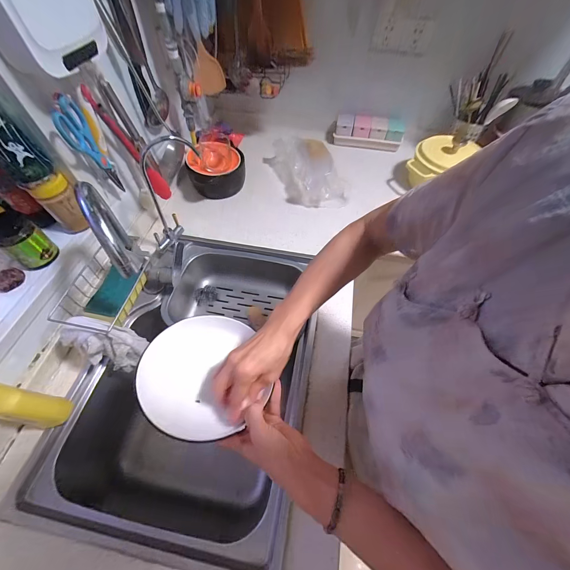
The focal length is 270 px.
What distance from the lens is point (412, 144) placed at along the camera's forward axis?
3.218 ft

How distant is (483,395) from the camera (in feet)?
0.594

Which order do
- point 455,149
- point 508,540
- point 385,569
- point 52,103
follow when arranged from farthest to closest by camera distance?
point 455,149, point 52,103, point 385,569, point 508,540

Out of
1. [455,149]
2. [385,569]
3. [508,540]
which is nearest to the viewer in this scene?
[508,540]

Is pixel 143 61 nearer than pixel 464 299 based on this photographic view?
No

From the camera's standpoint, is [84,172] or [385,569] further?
[84,172]

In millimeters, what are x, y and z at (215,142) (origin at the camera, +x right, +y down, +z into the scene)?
(-217, -445, 830)

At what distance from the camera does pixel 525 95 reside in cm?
80.3

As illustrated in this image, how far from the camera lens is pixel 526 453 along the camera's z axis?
0.487 ft

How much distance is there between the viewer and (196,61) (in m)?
0.759

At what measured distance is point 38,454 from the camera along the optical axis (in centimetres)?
45.7

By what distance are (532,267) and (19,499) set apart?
2.360 feet

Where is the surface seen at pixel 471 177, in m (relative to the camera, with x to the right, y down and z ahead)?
(0.168, -0.097, 0.239)

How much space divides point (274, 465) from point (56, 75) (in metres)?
0.642

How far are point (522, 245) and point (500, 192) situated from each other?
51mm

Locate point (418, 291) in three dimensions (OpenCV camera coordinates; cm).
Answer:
(13.5, 0.6, 26.8)

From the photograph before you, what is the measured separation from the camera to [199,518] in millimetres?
536

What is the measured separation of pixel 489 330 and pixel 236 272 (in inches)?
25.23

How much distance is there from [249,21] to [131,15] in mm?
291

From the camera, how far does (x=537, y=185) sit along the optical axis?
18.5 centimetres

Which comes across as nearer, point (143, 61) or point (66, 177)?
point (66, 177)

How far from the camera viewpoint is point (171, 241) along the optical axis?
688 mm

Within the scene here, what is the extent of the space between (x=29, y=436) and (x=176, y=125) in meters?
0.811
